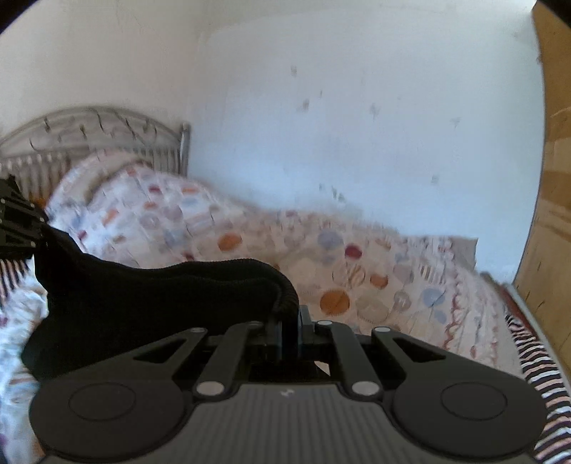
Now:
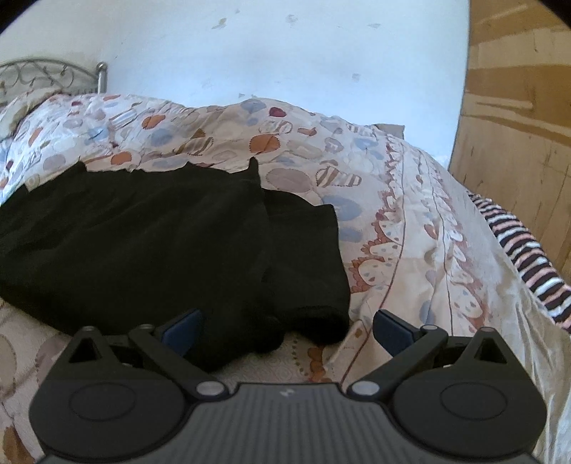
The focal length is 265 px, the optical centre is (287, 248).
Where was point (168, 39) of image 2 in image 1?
[251, 114]
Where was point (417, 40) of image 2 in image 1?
[495, 137]
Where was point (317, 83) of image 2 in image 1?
[395, 184]
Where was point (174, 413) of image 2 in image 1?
on the gripper
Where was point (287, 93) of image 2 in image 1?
[366, 192]
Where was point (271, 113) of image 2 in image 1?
[347, 252]
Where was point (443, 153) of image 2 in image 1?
[512, 262]
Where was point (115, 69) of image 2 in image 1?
[198, 134]
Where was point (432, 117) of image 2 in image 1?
[504, 224]
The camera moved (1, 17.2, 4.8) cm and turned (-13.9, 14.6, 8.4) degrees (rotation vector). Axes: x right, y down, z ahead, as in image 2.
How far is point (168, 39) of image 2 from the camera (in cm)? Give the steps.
In image 1: (251, 114)
Lens distortion: too large to triangulate
Depth by eye ≈ 111.5 cm
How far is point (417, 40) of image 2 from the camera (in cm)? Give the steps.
In image 1: (495, 137)
Lens distortion: too large to triangulate
Depth by eye ≈ 93.1 cm
